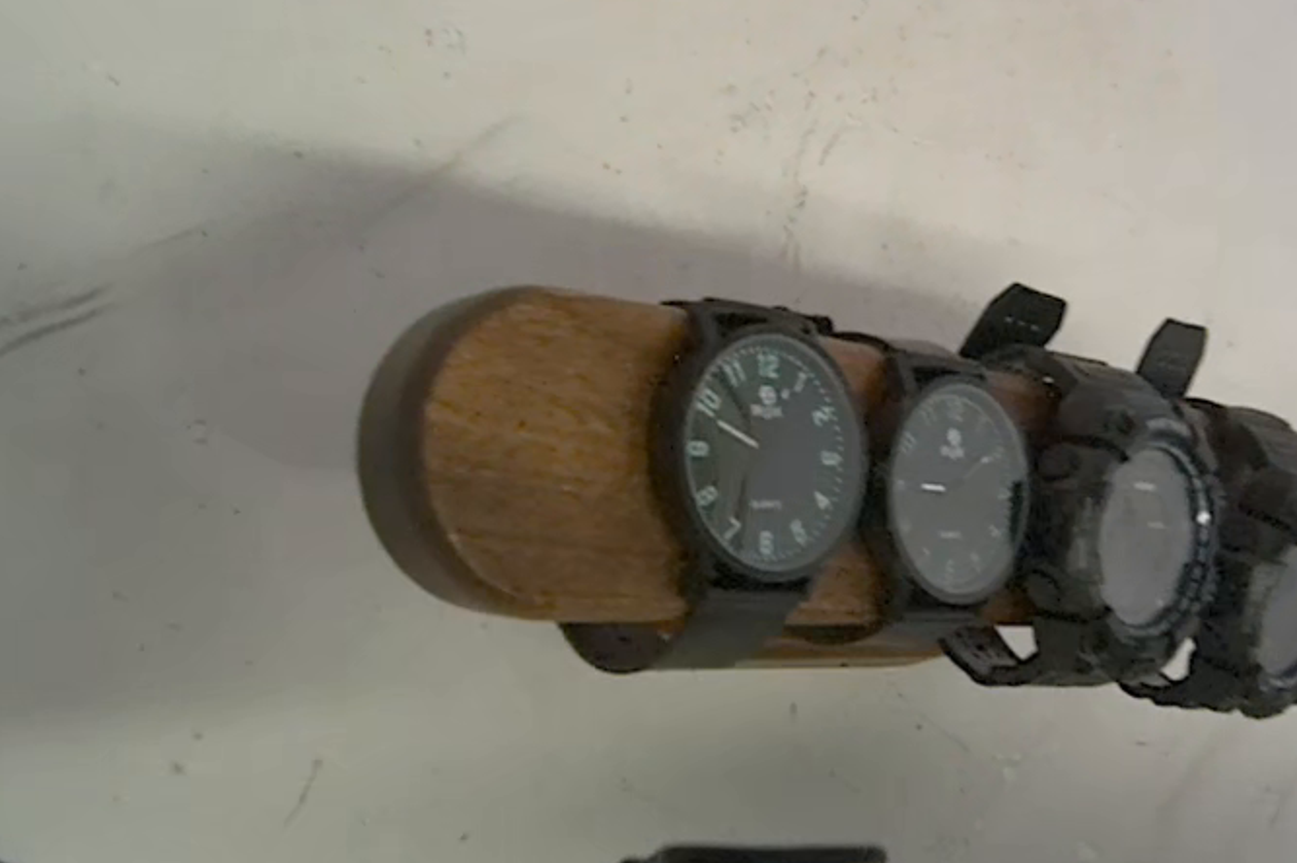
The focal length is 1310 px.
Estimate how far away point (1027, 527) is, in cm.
26.2
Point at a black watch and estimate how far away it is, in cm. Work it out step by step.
Position in the image: (759, 444)
Edge pixels: (678, 667), (803, 315)
Size in the image = sqrt((803 - 678)^2 + (667 - 315)^2) = 374 px
Actual size ≈ 6.1 cm
Depth = focal length * actual size / size in the image = 1310 * 6.1 / 374 = 21.4 cm
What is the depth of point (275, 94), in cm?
27.8
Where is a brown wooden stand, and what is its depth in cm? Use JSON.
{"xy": [500, 451], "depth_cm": 19.7}
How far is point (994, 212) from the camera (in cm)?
42.6
